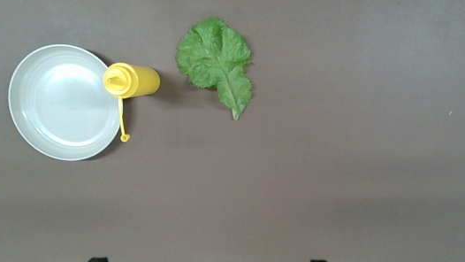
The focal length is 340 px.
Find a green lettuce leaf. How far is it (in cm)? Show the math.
Position in the image: (213, 55)
Opposite edges: (187, 33), (250, 87)
Size in pixels = √((250 − 187)² + (87 − 33)²) = 83 px
Actual size ≈ 14.1 cm
Distance = focal length × actual size ÷ size in pixels = 340 × 14.1 ÷ 83 = 57.8 cm
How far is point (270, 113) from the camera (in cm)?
60.6
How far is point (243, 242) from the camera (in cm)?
65.4
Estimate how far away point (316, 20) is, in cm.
57.2
